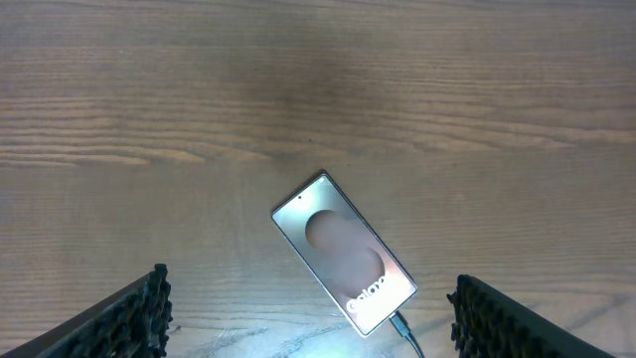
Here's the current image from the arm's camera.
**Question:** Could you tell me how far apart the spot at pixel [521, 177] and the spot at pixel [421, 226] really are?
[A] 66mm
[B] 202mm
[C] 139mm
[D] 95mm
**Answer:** C

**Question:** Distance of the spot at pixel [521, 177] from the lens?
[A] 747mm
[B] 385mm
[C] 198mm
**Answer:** B

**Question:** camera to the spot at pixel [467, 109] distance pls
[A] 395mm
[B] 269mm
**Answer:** A

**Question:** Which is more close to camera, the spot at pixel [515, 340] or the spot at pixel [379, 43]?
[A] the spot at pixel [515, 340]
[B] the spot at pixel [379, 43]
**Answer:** A

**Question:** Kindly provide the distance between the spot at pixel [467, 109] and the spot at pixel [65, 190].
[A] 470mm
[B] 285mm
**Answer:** A

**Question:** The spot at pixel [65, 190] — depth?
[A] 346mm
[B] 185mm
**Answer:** A

